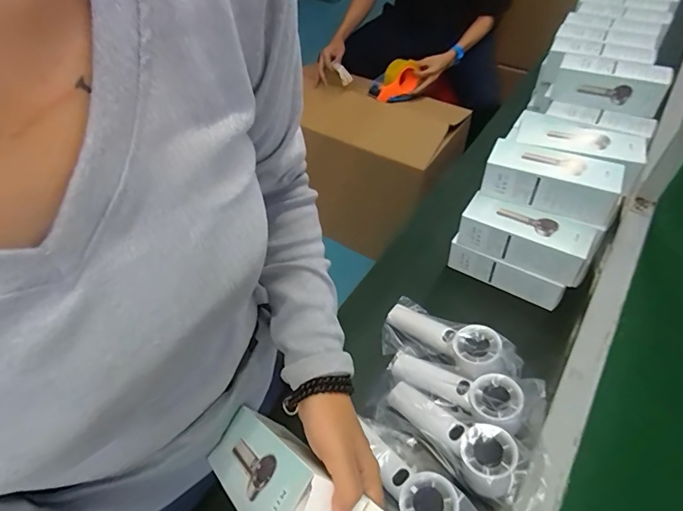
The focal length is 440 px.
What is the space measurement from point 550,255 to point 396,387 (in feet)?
0.862

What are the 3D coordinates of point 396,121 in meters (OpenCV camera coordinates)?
(0.171, -0.414, 1.348)

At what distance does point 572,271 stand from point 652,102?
38.7cm

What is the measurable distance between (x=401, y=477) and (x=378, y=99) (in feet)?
3.816

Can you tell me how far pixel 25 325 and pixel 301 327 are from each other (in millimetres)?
211

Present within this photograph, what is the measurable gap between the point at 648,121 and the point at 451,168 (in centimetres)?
81.3

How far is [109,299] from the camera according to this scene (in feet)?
0.664

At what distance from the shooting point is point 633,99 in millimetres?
741

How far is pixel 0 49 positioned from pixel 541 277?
0.607m

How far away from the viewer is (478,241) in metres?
0.624

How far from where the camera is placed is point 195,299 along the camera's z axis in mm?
238

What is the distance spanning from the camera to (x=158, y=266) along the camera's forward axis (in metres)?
0.217

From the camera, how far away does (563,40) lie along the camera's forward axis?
0.813m

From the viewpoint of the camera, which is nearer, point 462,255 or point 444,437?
point 444,437

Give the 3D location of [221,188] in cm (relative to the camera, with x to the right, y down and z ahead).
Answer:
(-6.4, -3.6, 23.3)

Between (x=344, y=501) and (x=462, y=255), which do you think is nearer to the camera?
(x=344, y=501)

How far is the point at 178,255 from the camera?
223 millimetres

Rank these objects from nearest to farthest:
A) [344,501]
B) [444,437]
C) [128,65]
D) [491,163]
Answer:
[128,65] < [344,501] < [444,437] < [491,163]

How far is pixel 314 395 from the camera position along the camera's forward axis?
344mm

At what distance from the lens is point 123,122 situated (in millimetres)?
186

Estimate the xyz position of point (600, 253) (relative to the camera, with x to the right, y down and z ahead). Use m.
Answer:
(0.400, -0.002, 0.675)

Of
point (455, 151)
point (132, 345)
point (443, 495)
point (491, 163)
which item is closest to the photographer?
point (132, 345)

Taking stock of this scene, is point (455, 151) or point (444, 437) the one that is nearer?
point (444, 437)
